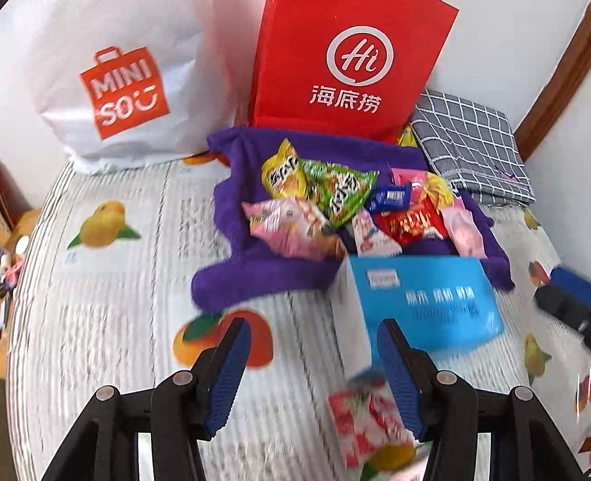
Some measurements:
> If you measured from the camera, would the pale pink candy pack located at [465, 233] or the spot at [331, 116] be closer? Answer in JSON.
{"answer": "pale pink candy pack located at [465, 233]"}
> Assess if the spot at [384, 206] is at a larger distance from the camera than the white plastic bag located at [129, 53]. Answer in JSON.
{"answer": true}
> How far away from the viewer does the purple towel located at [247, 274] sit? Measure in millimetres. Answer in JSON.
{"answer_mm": 210}
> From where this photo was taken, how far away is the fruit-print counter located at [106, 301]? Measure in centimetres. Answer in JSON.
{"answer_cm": 20.2}
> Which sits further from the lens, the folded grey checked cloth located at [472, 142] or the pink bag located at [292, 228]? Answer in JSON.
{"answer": "folded grey checked cloth"}
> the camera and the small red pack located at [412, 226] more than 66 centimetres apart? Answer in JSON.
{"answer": false}
